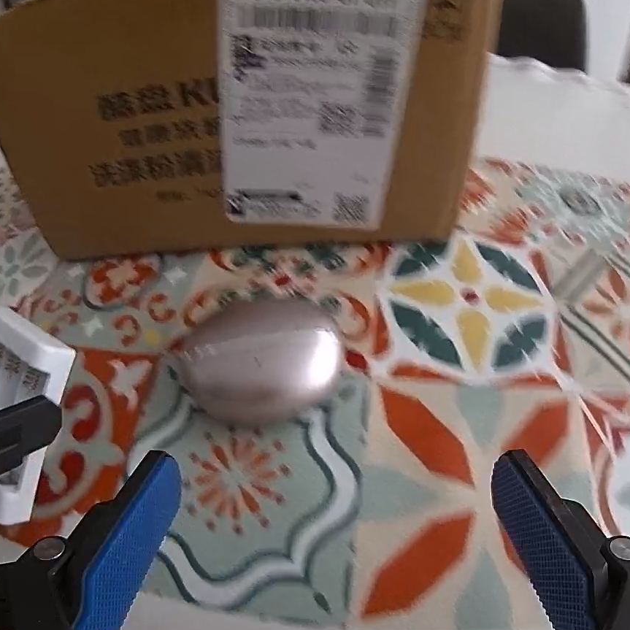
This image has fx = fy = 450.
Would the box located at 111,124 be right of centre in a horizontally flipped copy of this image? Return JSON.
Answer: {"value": "yes"}
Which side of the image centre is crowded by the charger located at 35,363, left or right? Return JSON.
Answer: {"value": "left"}
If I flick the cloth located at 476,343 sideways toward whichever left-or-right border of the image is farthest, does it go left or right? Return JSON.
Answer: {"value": "left"}
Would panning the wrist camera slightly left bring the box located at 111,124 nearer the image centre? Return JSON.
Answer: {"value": "yes"}
